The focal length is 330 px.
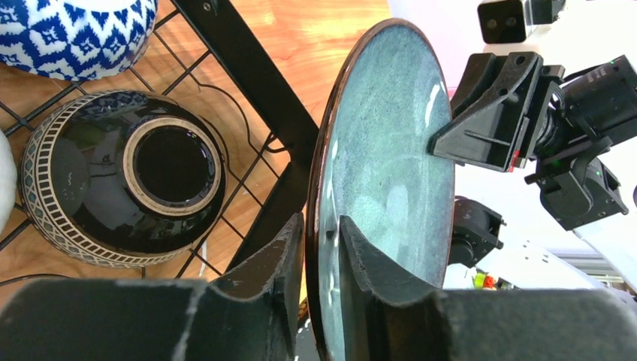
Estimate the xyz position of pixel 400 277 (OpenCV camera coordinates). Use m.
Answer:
(0.019, 0.023, 0.080)

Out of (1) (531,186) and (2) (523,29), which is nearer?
(2) (523,29)

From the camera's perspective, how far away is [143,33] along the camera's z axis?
19.7cm

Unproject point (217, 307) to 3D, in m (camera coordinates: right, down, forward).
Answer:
(-0.011, 0.013, 0.033)

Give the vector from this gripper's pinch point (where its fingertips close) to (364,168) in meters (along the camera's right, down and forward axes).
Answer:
(0.023, -0.026, 0.026)

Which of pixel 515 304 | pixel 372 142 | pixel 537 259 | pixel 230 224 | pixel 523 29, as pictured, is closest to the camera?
pixel 515 304

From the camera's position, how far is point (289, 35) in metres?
0.387

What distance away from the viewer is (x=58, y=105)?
0.640 ft

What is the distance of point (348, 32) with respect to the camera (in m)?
0.496

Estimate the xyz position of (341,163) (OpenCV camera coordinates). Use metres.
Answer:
(0.008, -0.009, 0.152)

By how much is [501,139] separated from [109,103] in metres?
0.287

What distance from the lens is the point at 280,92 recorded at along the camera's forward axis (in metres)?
0.281

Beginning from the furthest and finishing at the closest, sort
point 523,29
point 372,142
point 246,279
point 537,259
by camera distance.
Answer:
point 537,259
point 523,29
point 372,142
point 246,279

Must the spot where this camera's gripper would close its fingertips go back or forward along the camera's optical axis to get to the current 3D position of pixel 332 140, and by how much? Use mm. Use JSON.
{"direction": "back", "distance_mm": 28}

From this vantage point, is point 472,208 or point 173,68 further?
point 472,208

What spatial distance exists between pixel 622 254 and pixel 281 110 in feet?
1.313

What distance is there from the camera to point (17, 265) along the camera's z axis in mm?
183

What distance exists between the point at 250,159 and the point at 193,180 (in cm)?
11.7

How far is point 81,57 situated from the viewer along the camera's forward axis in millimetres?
176

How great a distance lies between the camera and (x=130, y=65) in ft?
0.708

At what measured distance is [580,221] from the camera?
34.9cm

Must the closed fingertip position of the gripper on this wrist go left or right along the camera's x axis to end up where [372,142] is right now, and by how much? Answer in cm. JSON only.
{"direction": "right", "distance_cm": 2.8}

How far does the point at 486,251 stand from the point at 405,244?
0.261m

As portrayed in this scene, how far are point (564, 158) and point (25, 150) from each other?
434 millimetres

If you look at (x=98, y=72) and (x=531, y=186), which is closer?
(x=98, y=72)

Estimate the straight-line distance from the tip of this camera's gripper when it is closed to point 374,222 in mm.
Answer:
53

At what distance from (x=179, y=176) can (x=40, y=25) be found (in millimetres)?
96
